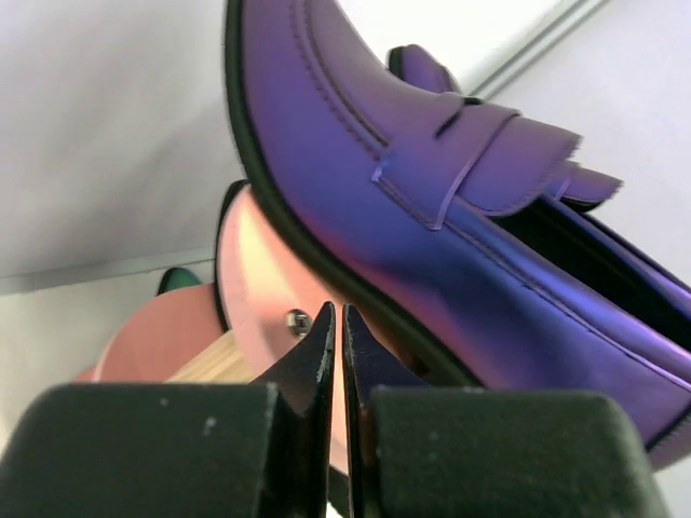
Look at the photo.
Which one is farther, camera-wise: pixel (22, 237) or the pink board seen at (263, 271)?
pixel (22, 237)
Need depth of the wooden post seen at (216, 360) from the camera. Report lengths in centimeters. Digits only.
16.8
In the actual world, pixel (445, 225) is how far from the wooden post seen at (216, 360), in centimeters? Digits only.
10.3
